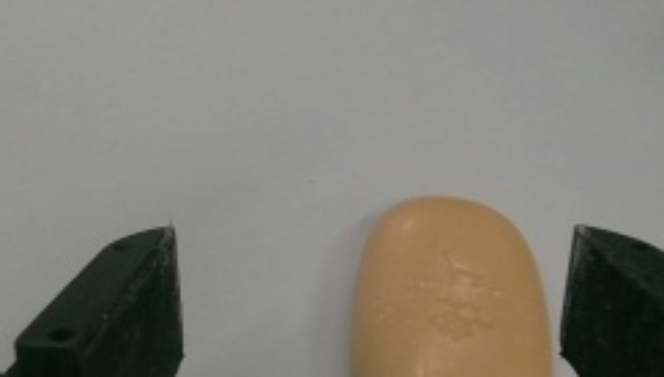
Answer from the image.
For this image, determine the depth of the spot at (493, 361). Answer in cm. 16
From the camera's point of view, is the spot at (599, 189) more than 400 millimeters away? nope
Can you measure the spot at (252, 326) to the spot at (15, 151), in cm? 12
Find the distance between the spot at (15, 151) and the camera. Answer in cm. 23
